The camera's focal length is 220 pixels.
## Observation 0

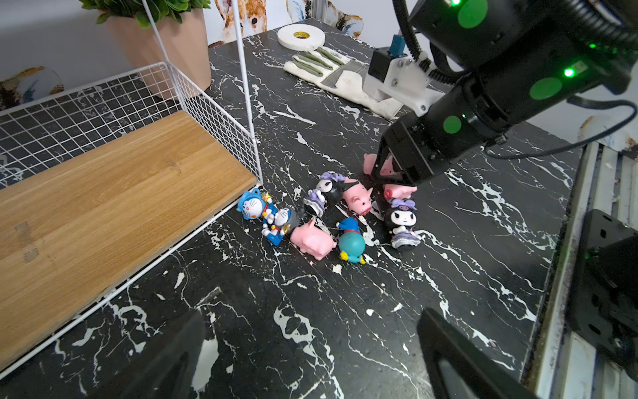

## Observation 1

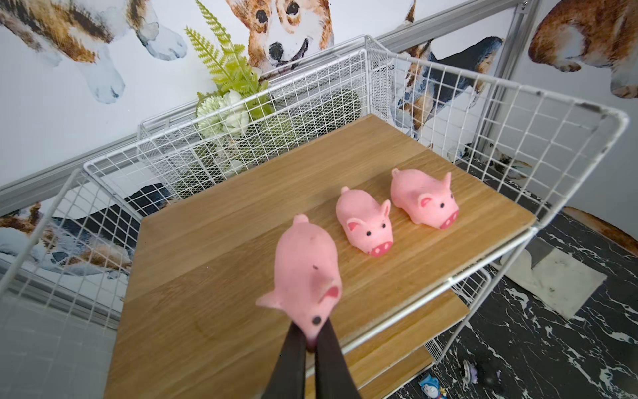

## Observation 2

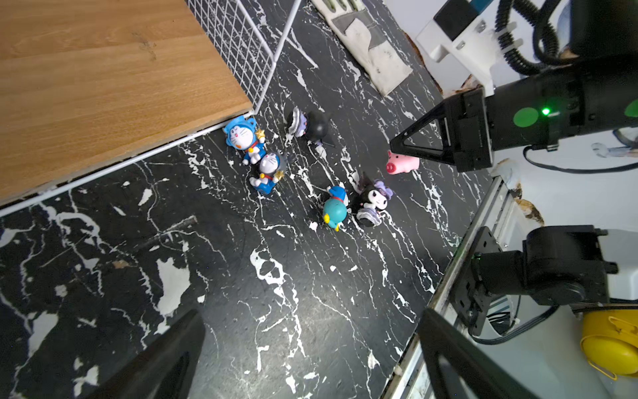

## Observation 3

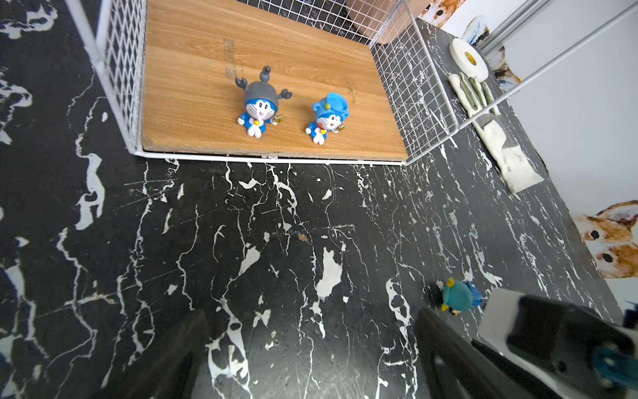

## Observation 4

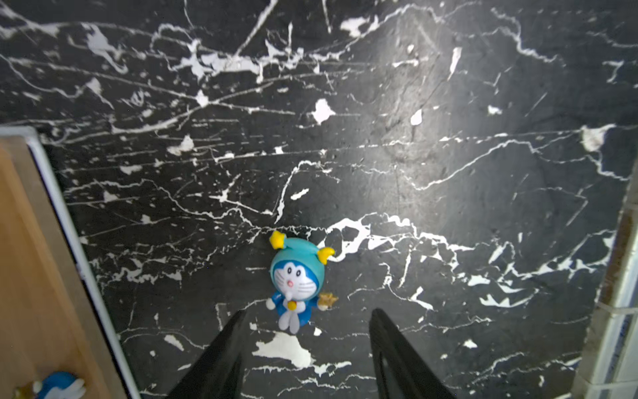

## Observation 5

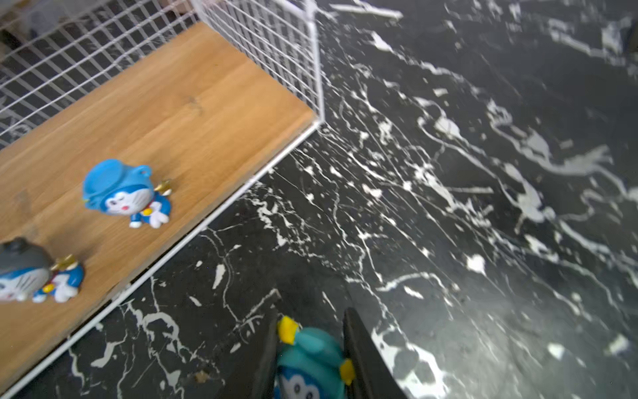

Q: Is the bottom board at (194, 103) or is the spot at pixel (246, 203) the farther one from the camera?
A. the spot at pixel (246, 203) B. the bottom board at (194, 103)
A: B
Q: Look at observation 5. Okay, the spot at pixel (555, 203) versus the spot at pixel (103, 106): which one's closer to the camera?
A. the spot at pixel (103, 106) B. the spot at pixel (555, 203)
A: B
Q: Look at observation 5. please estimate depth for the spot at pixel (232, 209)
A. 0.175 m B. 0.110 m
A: A
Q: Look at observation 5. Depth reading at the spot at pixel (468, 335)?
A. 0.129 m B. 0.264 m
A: A
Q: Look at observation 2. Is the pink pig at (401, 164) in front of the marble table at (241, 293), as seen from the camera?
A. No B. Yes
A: A
